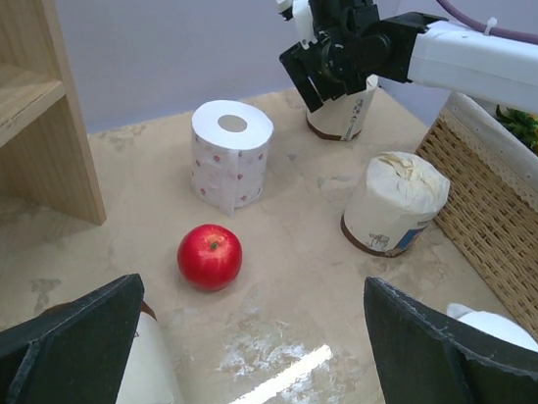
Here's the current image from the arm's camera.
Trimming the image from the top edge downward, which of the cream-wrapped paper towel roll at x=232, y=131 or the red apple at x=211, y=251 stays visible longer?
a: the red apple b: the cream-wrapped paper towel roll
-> a
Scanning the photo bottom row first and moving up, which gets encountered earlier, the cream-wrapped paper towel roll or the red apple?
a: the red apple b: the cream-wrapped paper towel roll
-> a
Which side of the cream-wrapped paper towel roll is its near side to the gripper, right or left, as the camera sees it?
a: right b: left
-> a
